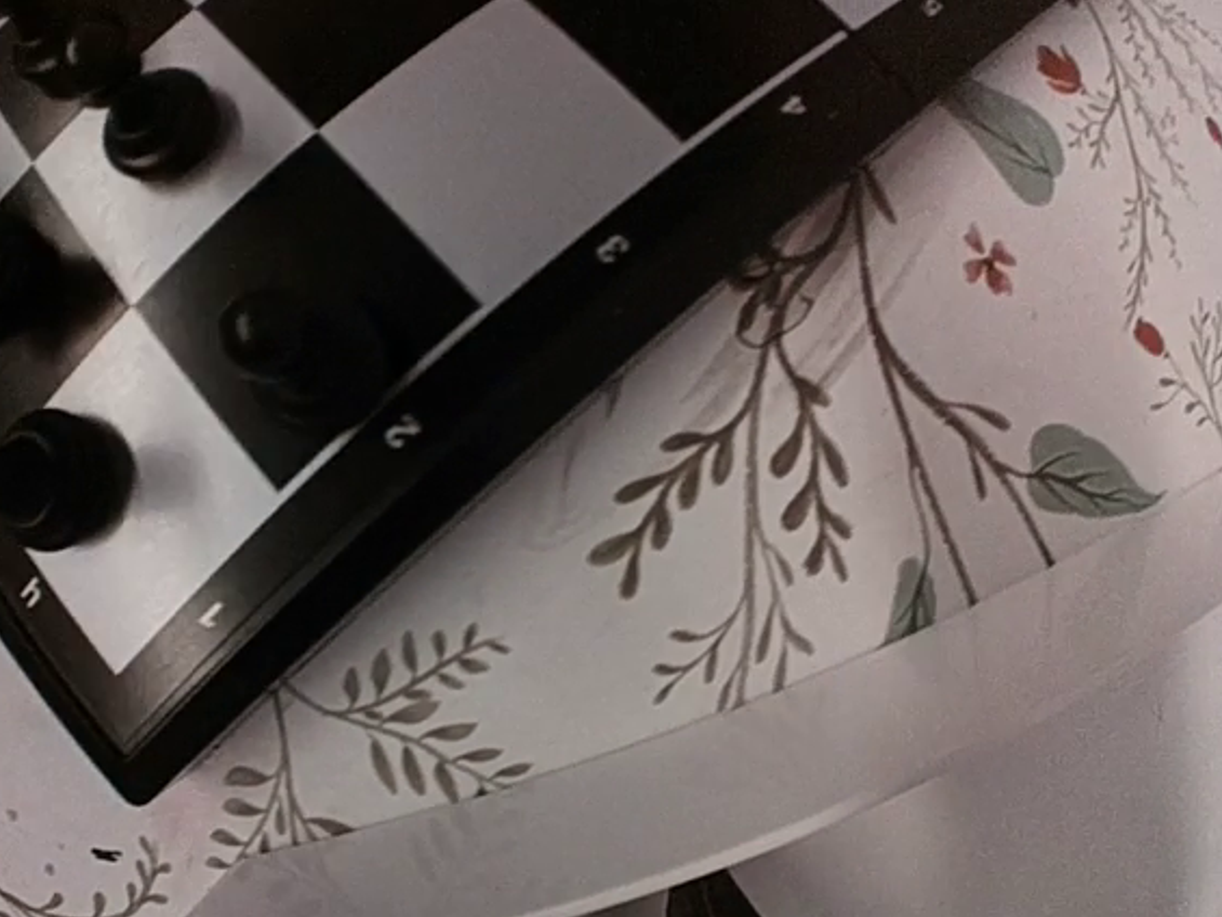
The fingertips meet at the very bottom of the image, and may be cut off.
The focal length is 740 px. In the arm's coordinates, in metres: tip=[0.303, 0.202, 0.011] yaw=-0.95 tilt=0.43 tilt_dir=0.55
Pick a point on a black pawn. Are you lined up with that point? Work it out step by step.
Black pawn: pixel (163, 113)
Going straight down, the gripper lands at: (568, 870)
Offset right in the picture ≈ -0.049 m
Offset up in the picture ≈ 0.104 m
Picture right, in the arm's axes = (cos(yaw), sin(yaw)) = (cos(-0.95), sin(-0.95)) = (0.582, -0.813)
Picture up, in the arm's axes = (-sin(yaw), cos(yaw)) = (0.813, 0.582)
Move = offset right * picture right + offset up * picture up = -0.049 * (0.582, -0.813) + 0.104 * (0.813, 0.582) = (0.056, 0.100) m
Target = tip + move = (0.303, 0.202) + (0.056, 0.100) = (0.359, 0.302) m
Distance to move = sqrt(0.056^2 + 0.100^2) = 0.115 m
Lined up (within 0.02 m)? 0.115 >= 0.02, so no
